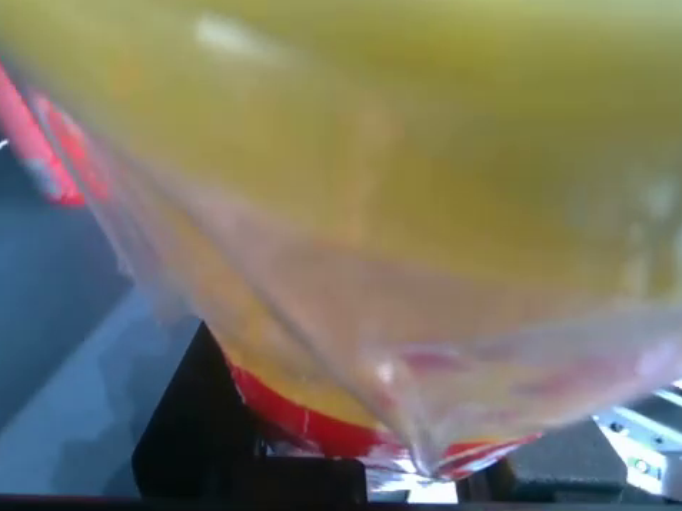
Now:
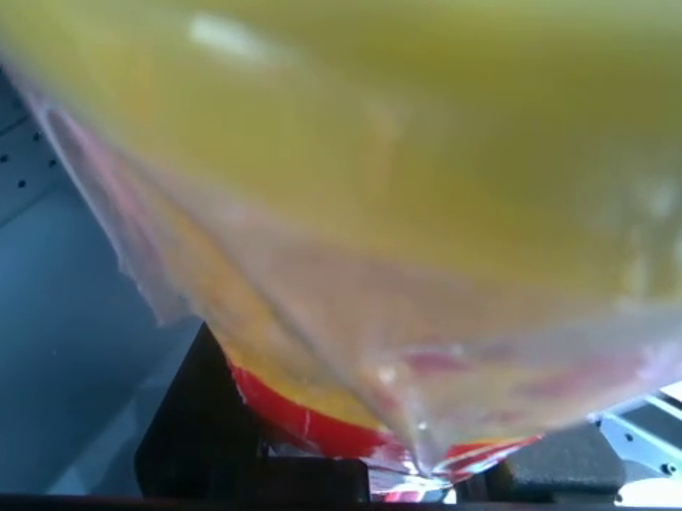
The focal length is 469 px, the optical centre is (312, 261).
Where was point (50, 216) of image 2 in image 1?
[1, 195]
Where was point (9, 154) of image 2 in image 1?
out of view
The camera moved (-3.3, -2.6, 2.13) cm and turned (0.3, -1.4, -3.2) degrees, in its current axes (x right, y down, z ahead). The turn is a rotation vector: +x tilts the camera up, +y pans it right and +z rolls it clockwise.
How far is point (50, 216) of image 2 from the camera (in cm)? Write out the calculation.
Same point in image 1: (1, 195)
Lens distortion: small
Corrected for the turn = (1, 195) rotated by (-0.3, 1.4, 3.2) degrees = (21, 182)
Disparity in y = 182 - 216 = -34 px
Pixels from centre = 182 - 261 = -79 px
Depth = (focal length * move down - pixels from centre * move ahead) / disparity = (469 * (-2.6) - (-79) * 2.13) / (-34) = (-1219.4 - (-168.27)) / (-34) = -1051.13 / (-34) = 30.9 cm
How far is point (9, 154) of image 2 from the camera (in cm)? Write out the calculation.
Same point in image 1: out of view, so can't triangulate
Depth ≈ 28.6 cm
